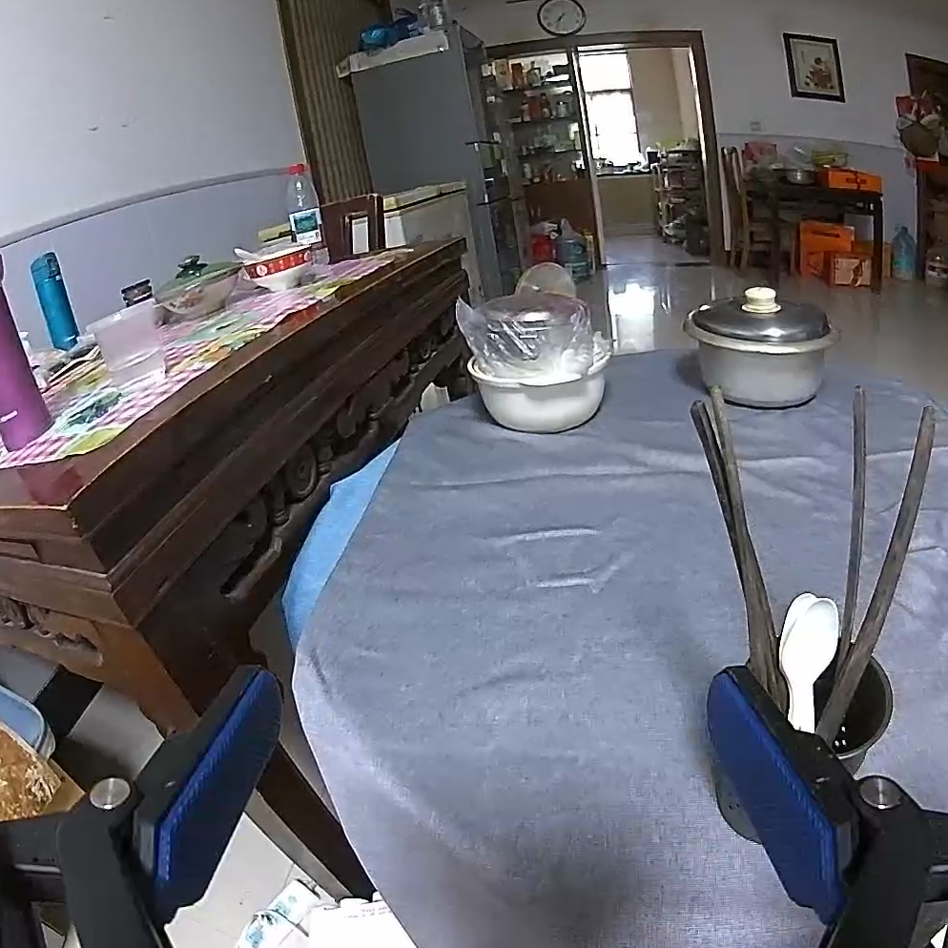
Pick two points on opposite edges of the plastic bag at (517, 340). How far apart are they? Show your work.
Actual span ≈ 15.1 cm
Endpoints: (469, 347), (592, 330)
Apparent span = √((592 − 469)² + (347 − 330)²) = 124 px
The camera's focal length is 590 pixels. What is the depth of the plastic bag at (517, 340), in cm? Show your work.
Depth = focal length × actual span / apparent span = 590 × 15.1 / 124 = 71.8 cm
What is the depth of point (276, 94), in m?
1.977
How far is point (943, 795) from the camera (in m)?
0.252
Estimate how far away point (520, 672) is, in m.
0.415
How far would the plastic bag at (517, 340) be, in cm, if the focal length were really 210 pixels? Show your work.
Depth = focal length × actual span / apparent span = 210 × 15.1 / 124 = 25.6 cm
